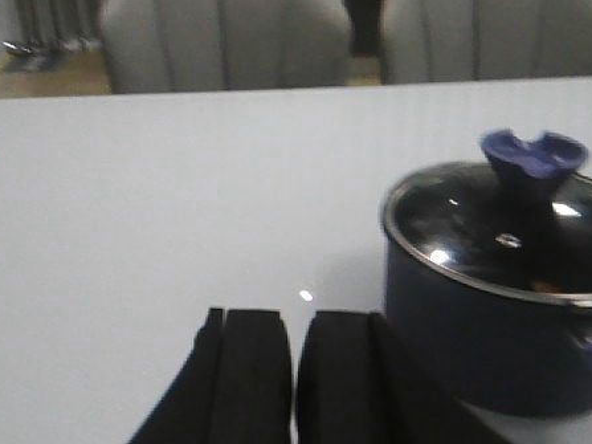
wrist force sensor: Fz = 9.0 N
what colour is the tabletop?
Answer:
White
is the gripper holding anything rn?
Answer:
Nothing
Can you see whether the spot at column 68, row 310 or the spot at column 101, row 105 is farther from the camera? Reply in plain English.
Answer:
Between the spot at column 68, row 310 and the spot at column 101, row 105, the greater distance from the camera belongs to the spot at column 101, row 105.
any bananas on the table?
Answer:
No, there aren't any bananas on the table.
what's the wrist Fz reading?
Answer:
Wrist Fz reads 9.0 N.
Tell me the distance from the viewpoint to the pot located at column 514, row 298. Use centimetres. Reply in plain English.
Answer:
The camera is separated from the pot located at column 514, row 298 by 32.5 cm.
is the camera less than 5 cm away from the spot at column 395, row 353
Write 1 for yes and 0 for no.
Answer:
0
